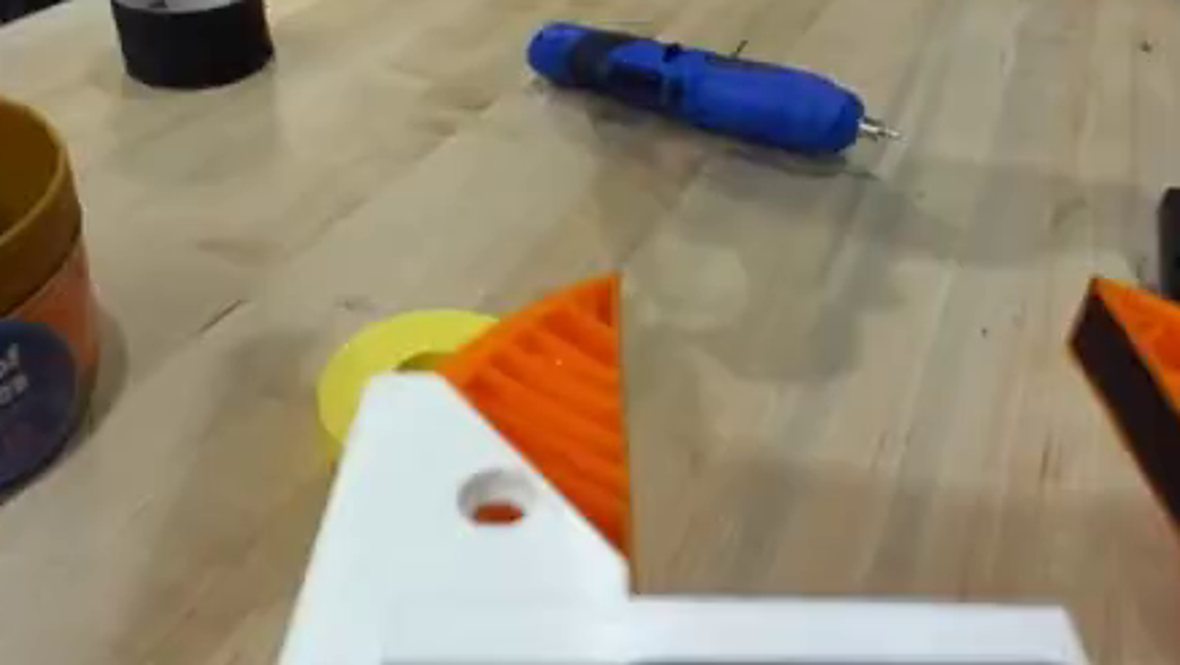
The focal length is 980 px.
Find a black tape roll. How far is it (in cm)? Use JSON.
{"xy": [187, 4], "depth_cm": 57.3}
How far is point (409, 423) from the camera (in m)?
0.14
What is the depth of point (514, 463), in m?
0.14
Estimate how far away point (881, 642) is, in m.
0.10
